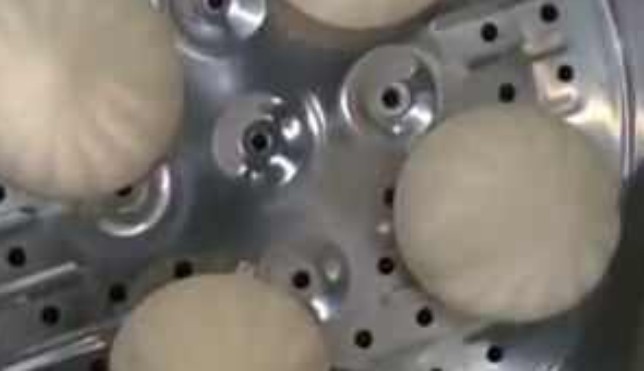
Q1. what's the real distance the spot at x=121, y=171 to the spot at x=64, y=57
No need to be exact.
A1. 4 cm

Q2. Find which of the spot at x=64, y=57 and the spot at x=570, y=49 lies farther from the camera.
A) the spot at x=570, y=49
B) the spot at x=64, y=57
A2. A

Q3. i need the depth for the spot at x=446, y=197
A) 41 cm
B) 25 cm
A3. B

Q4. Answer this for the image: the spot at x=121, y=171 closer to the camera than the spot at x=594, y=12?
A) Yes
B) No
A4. A

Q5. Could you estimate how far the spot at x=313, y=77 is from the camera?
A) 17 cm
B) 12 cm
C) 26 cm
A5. C

